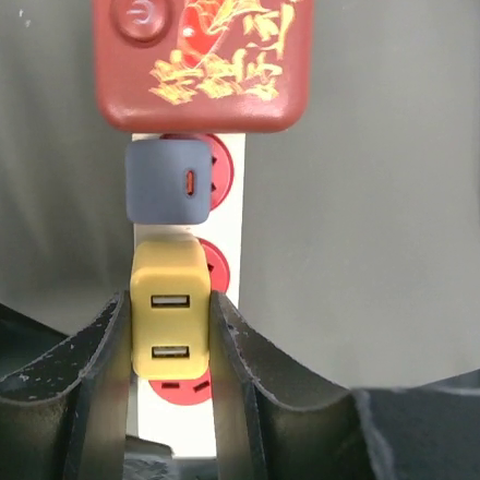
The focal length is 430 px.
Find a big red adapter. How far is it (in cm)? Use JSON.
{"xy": [201, 52], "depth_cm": 10.5}
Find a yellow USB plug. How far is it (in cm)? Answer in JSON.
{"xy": [169, 280], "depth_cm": 13.1}
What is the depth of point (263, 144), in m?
0.21
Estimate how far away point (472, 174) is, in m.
0.22
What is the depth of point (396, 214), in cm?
22.0
